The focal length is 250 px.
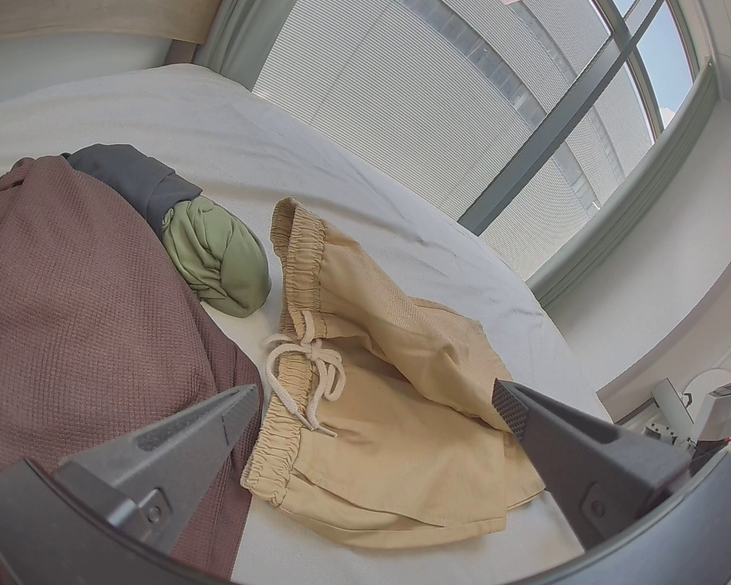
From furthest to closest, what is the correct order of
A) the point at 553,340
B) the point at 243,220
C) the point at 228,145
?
the point at 553,340, the point at 228,145, the point at 243,220

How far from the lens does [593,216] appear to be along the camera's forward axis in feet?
4.273

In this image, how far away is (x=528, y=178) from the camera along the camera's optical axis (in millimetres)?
1149

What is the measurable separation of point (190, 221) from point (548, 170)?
166.3 centimetres

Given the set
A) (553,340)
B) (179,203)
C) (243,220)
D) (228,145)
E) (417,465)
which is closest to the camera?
(179,203)

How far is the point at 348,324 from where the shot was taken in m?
0.225

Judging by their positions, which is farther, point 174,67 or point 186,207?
point 174,67

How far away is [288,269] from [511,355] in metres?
0.531

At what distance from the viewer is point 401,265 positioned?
1.595ft

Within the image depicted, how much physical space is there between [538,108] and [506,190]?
51.5 cm

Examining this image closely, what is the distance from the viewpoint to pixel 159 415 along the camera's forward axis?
11.1 cm

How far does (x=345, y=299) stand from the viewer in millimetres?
208

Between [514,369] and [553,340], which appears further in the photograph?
[553,340]

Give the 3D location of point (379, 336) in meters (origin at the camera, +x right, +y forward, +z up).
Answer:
(0.012, 0.217, -0.038)

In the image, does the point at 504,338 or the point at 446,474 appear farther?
the point at 504,338

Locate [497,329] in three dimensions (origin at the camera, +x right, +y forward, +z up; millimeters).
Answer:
(314, 569, -93)

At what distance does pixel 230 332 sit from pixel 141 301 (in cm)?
8.6

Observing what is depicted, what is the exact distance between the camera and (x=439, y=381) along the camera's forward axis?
0.248 m

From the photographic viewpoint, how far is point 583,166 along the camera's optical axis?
113.2 cm

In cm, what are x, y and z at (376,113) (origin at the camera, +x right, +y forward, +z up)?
(4.8, 97.9, 80.6)

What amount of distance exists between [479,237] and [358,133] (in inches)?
35.72

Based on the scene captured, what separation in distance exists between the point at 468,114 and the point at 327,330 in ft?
4.312

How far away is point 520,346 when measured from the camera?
59.4 cm
